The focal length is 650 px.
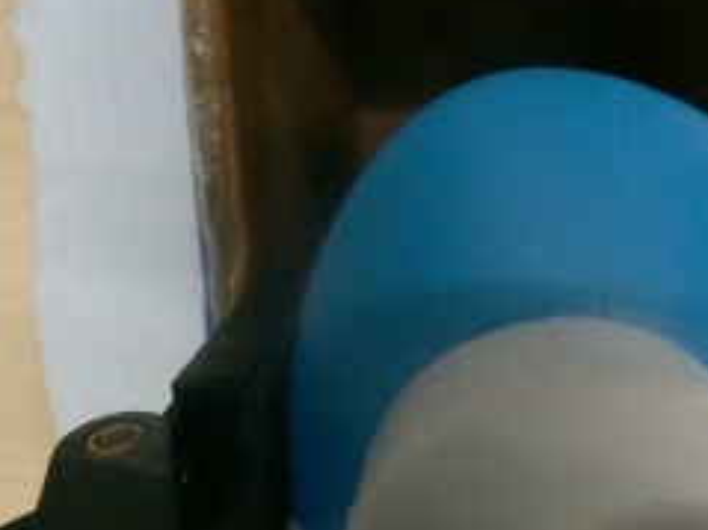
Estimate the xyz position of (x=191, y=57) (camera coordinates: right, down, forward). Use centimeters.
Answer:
(-2.4, -3.1, 9.9)

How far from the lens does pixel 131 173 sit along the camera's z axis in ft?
0.928

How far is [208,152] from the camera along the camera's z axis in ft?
0.339

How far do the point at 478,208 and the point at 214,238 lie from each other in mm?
47

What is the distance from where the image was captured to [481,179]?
7.0 centimetres

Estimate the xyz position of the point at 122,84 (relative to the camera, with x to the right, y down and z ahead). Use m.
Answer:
(-0.092, -0.073, 0.274)

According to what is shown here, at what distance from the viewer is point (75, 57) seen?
0.274 metres

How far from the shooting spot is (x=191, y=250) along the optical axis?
287mm

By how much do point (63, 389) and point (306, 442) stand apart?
27.5 cm

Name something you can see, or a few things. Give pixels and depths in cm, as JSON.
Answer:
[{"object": "bottle", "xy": [549, 282], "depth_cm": 6.7}]

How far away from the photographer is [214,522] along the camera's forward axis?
7.5 centimetres

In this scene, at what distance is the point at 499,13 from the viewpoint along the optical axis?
0.792 feet

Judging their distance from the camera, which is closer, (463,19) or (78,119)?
(463,19)

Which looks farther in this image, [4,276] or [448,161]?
[4,276]

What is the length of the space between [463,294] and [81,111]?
253 mm

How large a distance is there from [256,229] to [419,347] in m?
0.039

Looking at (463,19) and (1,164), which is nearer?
(463,19)

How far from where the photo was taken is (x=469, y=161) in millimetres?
71
